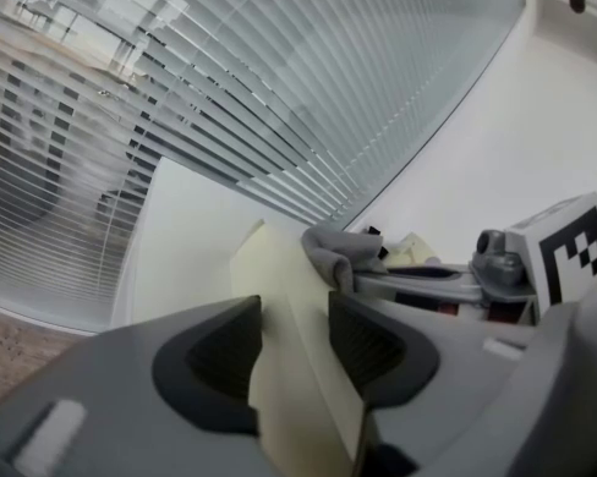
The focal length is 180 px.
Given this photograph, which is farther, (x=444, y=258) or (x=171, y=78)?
(x=444, y=258)

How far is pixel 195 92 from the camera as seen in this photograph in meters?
0.177

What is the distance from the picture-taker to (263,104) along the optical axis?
23.1cm

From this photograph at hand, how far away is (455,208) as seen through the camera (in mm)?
546

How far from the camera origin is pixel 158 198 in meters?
0.149

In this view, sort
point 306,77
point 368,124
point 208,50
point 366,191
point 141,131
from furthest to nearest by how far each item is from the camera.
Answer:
point 366,191 > point 368,124 > point 306,77 > point 141,131 > point 208,50

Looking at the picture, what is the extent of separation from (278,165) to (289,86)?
0.472 feet

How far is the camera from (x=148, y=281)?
104mm

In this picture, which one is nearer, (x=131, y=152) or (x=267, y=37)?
(x=267, y=37)

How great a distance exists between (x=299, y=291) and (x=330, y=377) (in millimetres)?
57

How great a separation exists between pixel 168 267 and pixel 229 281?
0.055 metres

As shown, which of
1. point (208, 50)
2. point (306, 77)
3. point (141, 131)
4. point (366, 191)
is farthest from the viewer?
point (366, 191)

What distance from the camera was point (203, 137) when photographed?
22.8 cm

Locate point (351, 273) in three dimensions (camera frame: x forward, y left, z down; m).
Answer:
(0.147, -0.043, 0.029)

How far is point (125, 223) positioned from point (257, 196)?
0.843 ft

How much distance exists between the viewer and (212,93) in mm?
188

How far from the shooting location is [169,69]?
13.9 cm

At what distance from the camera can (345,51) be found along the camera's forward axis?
0.672 ft

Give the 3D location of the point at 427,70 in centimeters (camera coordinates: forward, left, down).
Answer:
(28.0, -32.3, -39.0)

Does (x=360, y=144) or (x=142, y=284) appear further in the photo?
(x=360, y=144)

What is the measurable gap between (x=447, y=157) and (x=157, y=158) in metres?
0.825

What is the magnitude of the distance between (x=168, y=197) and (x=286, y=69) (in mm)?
242

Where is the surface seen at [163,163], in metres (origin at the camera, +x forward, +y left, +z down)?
(0.183, 0.169, -0.088)
